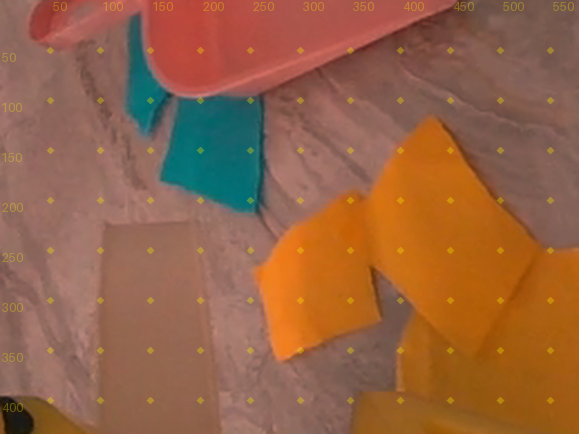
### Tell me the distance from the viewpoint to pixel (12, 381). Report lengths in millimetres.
around 473 mm

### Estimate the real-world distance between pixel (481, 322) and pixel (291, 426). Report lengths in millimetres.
around 85 mm

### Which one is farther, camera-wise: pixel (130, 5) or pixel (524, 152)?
pixel (130, 5)

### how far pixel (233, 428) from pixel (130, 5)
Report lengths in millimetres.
around 172 mm

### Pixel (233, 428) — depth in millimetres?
around 323 mm

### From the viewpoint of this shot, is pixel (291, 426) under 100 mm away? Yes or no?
no

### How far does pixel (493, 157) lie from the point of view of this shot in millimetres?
around 250 mm

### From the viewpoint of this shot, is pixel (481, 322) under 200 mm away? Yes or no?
no

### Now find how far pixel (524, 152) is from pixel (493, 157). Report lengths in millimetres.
around 10 mm

